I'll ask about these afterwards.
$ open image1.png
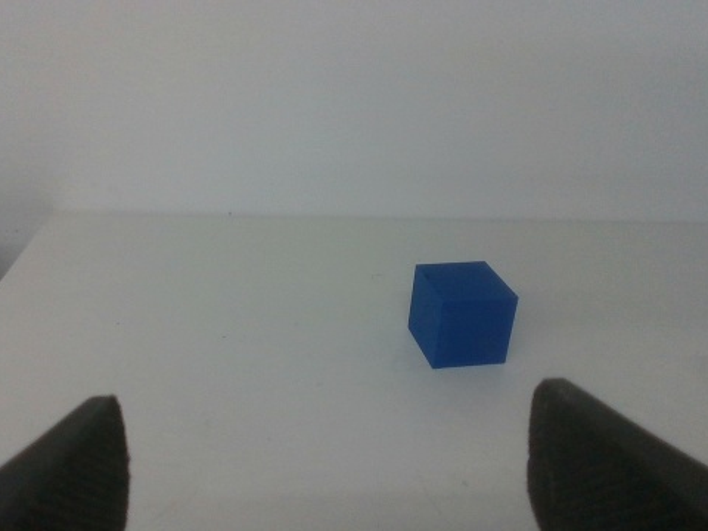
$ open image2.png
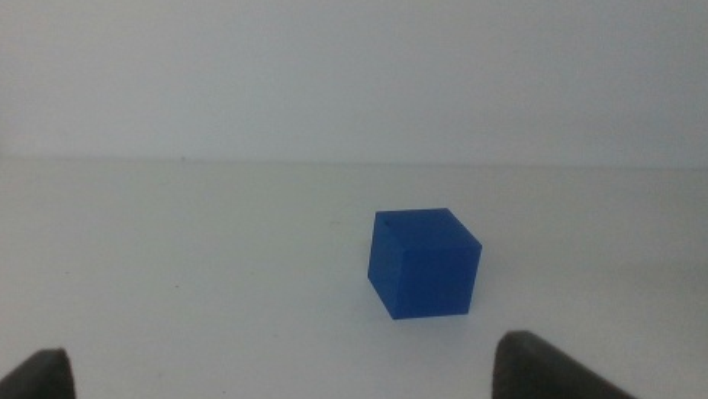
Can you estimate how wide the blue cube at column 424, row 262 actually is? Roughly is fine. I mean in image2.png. about 3 in
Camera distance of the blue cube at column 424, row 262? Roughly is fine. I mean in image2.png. about 17 in
